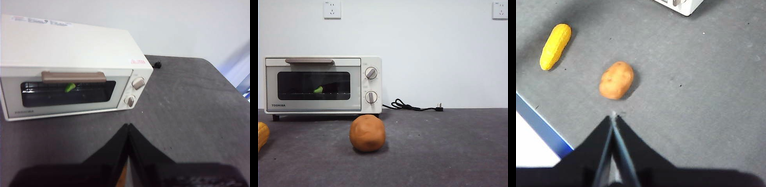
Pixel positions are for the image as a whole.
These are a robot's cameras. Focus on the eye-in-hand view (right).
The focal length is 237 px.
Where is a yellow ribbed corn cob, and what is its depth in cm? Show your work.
Position in the image: (555, 46)
Edges: (543, 70), (566, 24)
Size in the image = sqrt((566 - 543)^2 + (70 - 24)^2) = 51 px
Real size ≈ 13.0 cm
Distance from the camera = focal length * real size / size in the image = 237 * 13.0 / 51 = 60.4 cm
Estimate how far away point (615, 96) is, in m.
0.494
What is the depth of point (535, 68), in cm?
59.2
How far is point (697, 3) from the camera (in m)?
0.576
